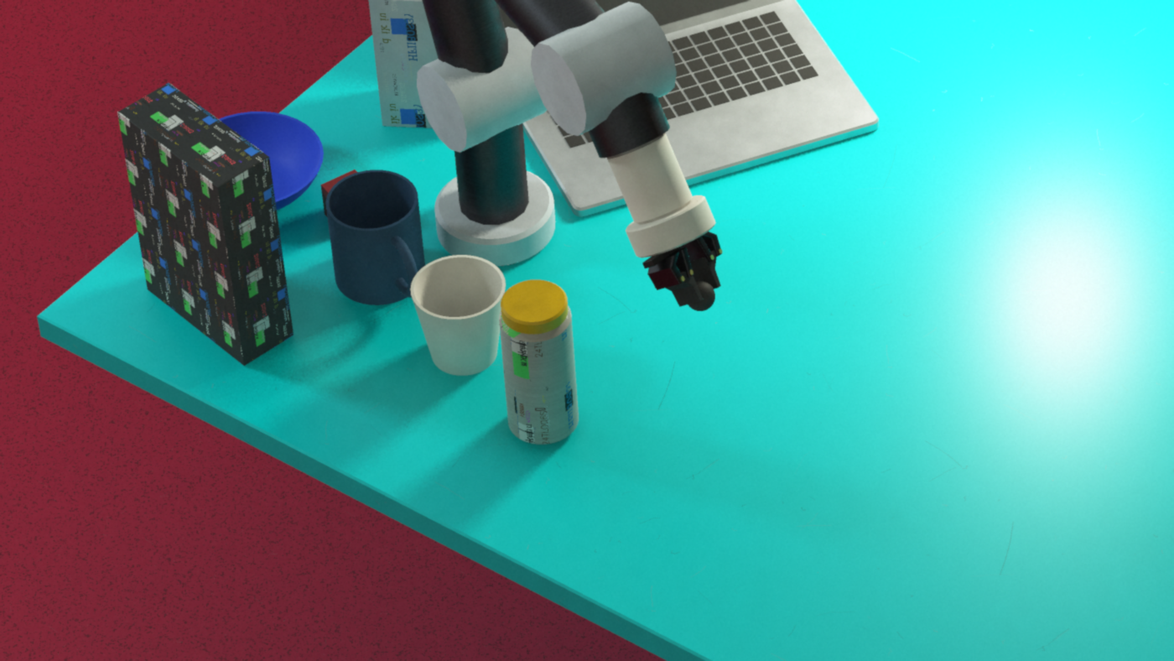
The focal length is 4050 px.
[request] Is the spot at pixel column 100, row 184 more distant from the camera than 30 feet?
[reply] No
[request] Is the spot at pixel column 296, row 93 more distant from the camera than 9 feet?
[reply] Yes
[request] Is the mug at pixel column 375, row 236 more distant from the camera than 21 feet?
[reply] No
